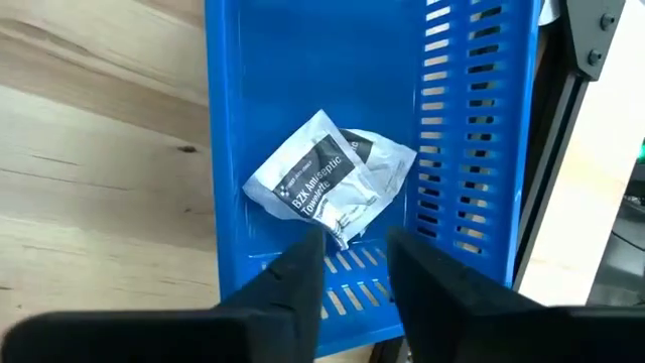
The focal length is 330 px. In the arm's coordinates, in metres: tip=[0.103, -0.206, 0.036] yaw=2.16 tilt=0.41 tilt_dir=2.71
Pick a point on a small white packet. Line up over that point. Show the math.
Small white packet: pixel (314, 186)
Where the gripper would land: (327, 215)
Error right in the picture ≈ -0.005 m
Error up in the picture ≈ 0.013 m
Picture right, in the arm's axes = (cos(yaw), sin(yaw)) = (cos(2.16), sin(2.16)) = (-0.556, 0.831)
Picture up, in the arm's axes = (-sin(yaw), cos(yaw)) = (-0.831, -0.556)
Move = error right · picture right + error up · picture up = -0.005 · (-0.556, 0.831) + 0.013 · (-0.831, -0.556) = (-0.008, -0.011) m
Goal = tip + move = (0.103, -0.206) + (-0.008, -0.011) = (0.095, -0.217) m
Distance to move = √((-0.008)² + (-0.011)²) = 0.014 m
Lined up to begin with (within 0.02 m)? 0.014 < 0.02, so yes
